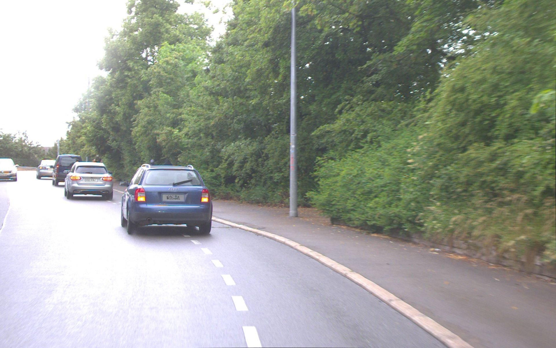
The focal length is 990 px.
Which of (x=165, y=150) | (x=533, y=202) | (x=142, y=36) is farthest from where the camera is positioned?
(x=142, y=36)

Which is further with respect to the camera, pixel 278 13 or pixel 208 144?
pixel 208 144

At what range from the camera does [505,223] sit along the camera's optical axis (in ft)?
46.7

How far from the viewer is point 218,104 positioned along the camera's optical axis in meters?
41.8

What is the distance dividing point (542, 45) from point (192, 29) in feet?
124

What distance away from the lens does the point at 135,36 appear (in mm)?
52784

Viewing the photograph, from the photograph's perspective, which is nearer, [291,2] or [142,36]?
[291,2]

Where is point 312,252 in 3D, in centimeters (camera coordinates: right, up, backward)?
(58, -130, -1583)

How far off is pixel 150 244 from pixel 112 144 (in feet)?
157

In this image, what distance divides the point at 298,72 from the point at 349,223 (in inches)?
253

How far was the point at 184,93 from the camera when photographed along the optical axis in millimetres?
45159

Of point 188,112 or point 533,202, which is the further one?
point 188,112

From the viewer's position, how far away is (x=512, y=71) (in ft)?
46.9

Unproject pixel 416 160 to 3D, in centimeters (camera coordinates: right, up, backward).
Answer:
(252, 18, -1780)

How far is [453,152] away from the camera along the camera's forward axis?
16718mm

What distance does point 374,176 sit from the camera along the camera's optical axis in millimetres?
19062

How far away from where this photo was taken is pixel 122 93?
57.4 meters

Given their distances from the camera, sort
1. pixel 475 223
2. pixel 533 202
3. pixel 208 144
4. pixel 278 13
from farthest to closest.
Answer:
pixel 208 144 > pixel 278 13 > pixel 475 223 > pixel 533 202

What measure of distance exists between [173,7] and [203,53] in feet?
22.6

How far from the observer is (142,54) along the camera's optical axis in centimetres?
5225

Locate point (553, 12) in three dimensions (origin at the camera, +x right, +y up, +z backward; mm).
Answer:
(4060, 2295, -14506)

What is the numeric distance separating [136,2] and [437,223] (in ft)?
131

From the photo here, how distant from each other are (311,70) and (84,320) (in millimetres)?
19757
